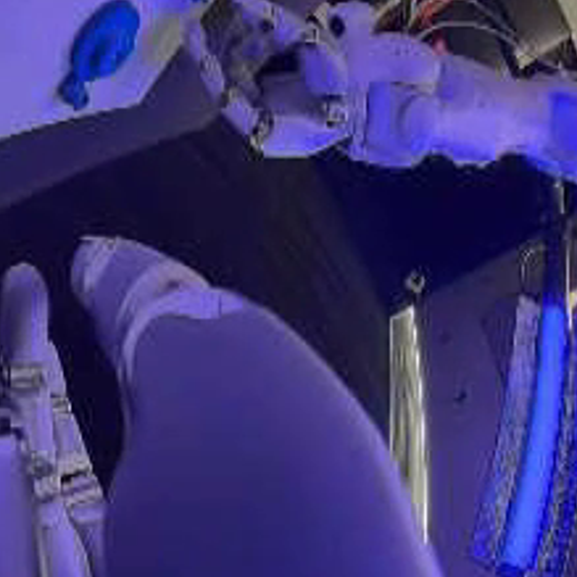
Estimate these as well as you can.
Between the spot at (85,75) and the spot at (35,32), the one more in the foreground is the spot at (35,32).
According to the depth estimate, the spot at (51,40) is 7.4 in from the camera.
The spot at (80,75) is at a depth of 8.8 in.
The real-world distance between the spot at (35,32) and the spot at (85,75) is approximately 2.4 in.
